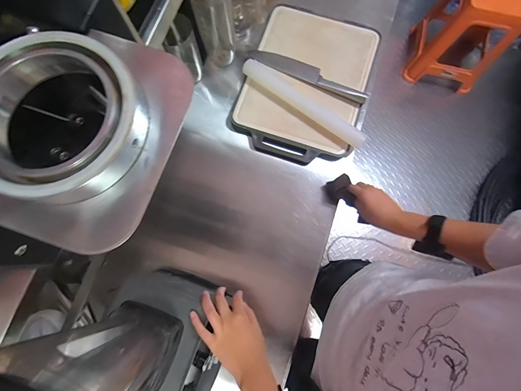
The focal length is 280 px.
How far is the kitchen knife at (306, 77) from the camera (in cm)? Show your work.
Opposite edges: (245, 51), (368, 97)
Physical span across the view ≈ 33.3 cm
Span in pixels = √((368 − 245)² + (97 − 51)²) = 131 px
Distance = focal length × physical span / span in pixels = 280 × 33.3 / 131 = 71.2 cm
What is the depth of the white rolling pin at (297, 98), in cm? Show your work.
Opposite edges: (245, 63), (362, 145)
Physical span across the view ≈ 34.9 cm
Span in pixels = √((362 − 245)² + (145 − 63)²) = 143 px
Distance = focal length × physical span / span in pixels = 280 × 34.9 / 143 = 68.3 cm
